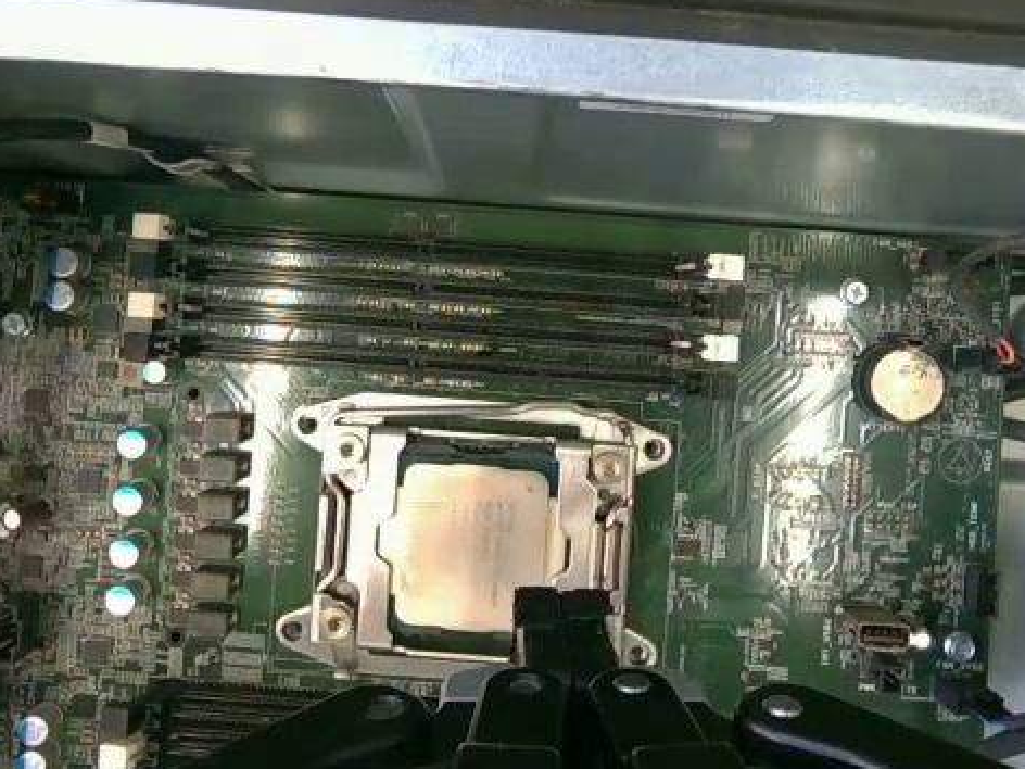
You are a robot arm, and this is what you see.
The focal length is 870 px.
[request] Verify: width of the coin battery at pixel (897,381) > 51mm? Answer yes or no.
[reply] No
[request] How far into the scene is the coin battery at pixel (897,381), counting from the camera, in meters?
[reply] 0.230m
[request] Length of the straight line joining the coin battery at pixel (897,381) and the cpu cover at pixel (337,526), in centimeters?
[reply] 15.5cm
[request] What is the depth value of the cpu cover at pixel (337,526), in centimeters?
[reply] 22.9cm
